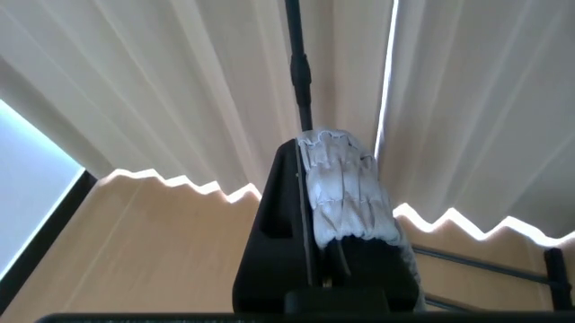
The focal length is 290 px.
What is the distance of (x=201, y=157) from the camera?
44.15 inches

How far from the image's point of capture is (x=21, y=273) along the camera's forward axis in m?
1.17

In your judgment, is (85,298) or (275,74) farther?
(85,298)

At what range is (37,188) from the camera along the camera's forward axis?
121.5 centimetres

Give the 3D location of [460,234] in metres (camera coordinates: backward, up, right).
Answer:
(-1.048, -0.273, 0.636)

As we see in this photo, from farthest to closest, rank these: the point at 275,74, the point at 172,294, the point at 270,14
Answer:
the point at 172,294 > the point at 275,74 > the point at 270,14

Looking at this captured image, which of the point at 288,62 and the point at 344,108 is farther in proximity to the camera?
the point at 344,108

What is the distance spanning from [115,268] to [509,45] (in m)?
1.46

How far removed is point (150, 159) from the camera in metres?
1.30

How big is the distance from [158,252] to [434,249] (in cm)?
108.2

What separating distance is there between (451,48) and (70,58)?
3.341 ft

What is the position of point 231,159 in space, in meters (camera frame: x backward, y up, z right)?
(-1.134, 0.000, -0.202)

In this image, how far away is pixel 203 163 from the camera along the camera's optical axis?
3.824 ft

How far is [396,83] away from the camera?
632 millimetres

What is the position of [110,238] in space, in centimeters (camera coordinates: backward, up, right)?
(-131.4, -35.7, -77.8)

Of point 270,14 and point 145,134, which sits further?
point 145,134

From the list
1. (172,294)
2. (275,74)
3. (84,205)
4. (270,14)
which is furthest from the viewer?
(84,205)

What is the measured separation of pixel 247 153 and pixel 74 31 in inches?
23.08

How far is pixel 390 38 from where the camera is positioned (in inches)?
21.69

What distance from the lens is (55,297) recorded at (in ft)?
3.87

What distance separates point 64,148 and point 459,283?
1634mm

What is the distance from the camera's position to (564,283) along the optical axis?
2.938 ft

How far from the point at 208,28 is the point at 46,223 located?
1.21m
